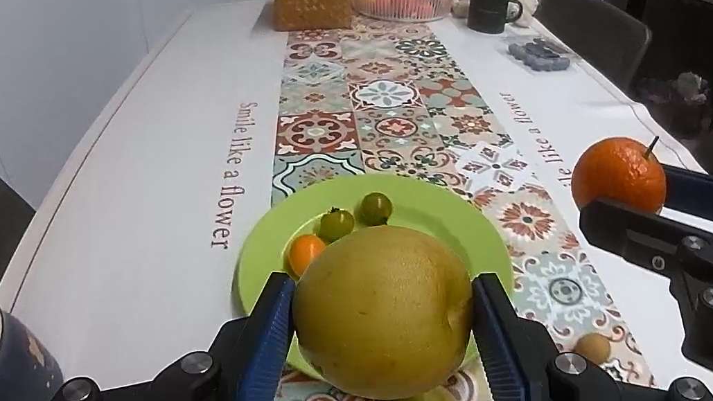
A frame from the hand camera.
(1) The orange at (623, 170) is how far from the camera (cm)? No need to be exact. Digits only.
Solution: 14
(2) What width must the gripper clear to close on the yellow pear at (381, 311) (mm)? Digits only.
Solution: 46
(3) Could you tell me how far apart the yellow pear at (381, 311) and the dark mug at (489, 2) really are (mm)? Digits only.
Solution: 860
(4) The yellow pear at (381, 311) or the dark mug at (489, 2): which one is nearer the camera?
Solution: yellow pear
